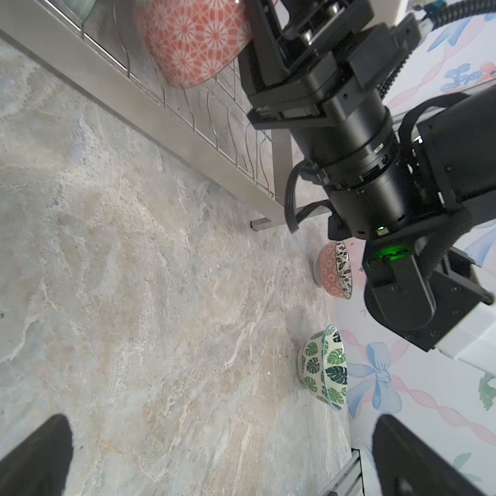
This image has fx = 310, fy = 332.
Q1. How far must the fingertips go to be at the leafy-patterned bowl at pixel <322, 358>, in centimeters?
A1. 40.5

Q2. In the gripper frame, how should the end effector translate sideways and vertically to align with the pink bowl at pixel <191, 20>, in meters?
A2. left 0.017, then up 0.117

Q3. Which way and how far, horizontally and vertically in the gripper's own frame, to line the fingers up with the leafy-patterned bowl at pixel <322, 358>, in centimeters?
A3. right 14.5, then down 25.2

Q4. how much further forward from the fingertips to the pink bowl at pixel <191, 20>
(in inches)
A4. 5.9

